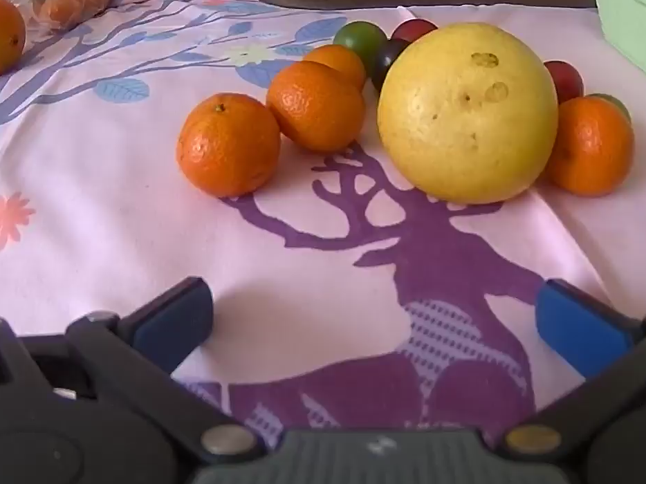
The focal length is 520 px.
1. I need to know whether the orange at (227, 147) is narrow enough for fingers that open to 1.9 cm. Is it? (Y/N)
N
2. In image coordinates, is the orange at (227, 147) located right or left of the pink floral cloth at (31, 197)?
Right
